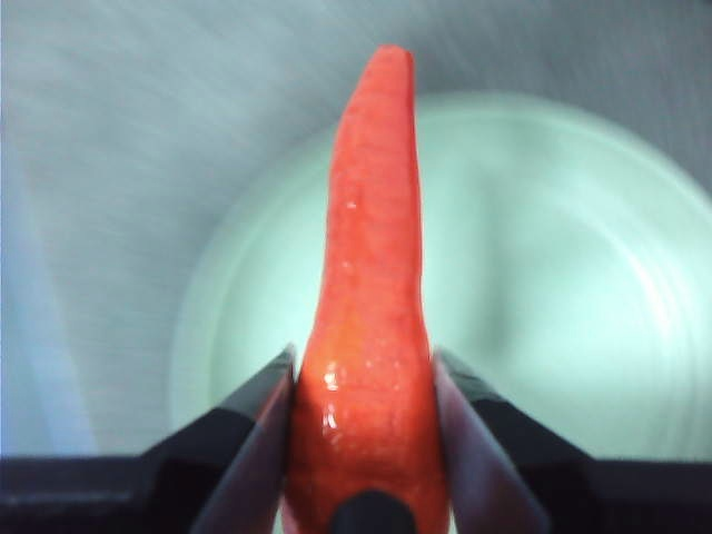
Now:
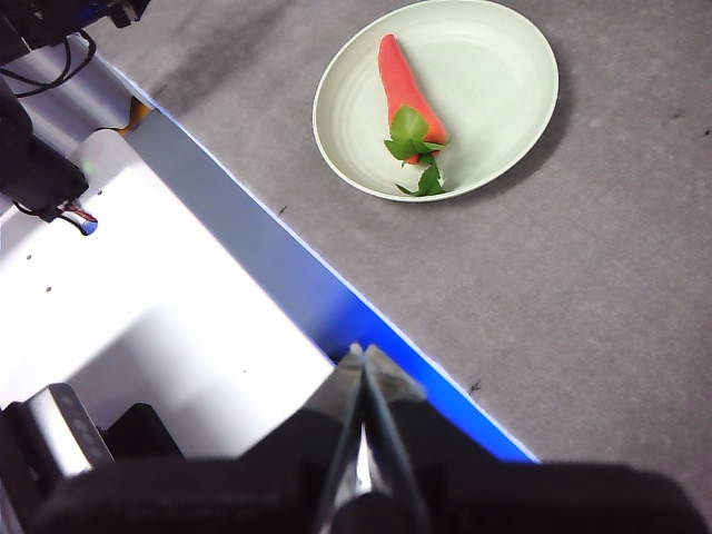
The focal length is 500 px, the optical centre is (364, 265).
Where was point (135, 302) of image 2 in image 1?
out of view
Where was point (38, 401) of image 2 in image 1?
out of view
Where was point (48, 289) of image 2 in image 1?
out of view
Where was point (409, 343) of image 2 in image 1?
out of view
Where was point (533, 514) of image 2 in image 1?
on the gripper
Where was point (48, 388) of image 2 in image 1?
out of view
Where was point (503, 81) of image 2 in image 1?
[608, 322]
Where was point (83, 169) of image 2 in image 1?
out of view
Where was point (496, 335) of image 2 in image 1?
out of view
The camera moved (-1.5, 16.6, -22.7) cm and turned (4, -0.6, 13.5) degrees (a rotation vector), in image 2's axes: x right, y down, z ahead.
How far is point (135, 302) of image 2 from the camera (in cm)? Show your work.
Same point in image 1: out of view, so can't triangulate
Estimated depth ≈ 43.7 cm
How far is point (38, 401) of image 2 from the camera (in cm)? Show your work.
Same point in image 1: out of view, so can't triangulate
Estimated depth ≈ 28.9 cm
